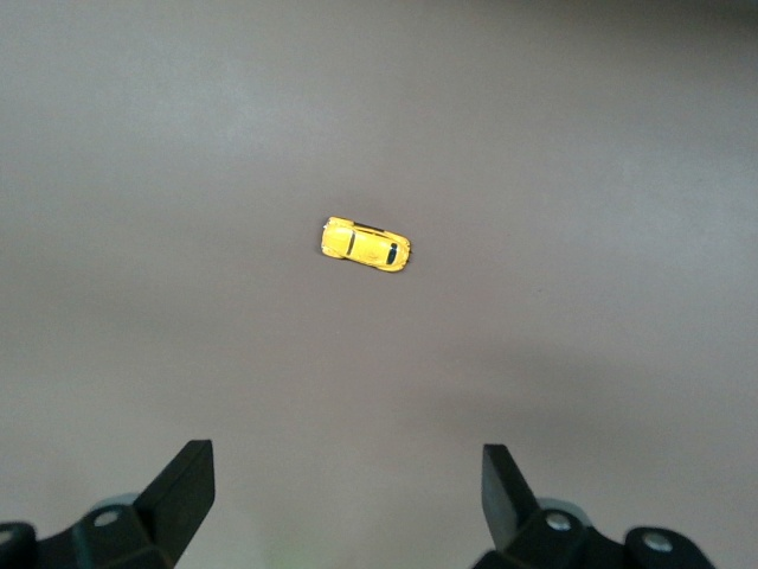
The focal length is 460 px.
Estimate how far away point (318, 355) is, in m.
0.599
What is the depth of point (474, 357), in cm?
59.4
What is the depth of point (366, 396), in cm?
60.7
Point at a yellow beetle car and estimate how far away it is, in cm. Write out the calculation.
Position in the image: (383, 249)
Edges: (323, 233), (409, 256)
Span in the image = √((409 - 323)² + (256 - 233)²) = 89 px
Physical span ≈ 10.6 cm
Depth = focal length · physical span / span in the image = 460 · 10.6 / 89 = 54.8 cm
